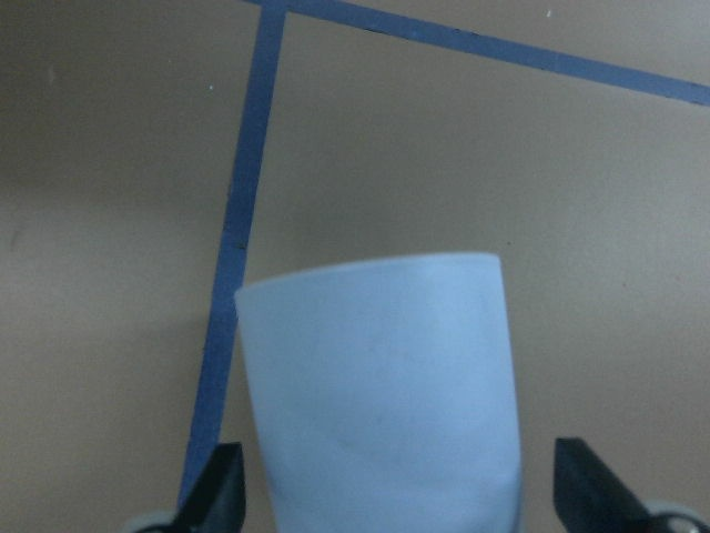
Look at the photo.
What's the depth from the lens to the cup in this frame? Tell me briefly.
Around 12.4 cm.

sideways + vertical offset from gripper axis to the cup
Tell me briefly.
Slide 0.7 cm left and 3.9 cm up.

